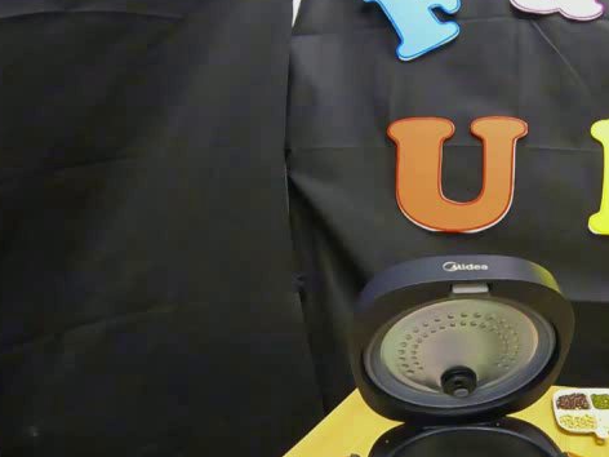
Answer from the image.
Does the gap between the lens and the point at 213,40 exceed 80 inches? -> No.
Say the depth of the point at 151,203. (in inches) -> 31.9 inches.
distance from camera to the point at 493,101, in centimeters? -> 75.7 centimeters.
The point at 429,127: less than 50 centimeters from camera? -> No.
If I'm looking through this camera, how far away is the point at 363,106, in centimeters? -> 90.9 centimeters.
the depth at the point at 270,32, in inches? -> 37.2 inches.
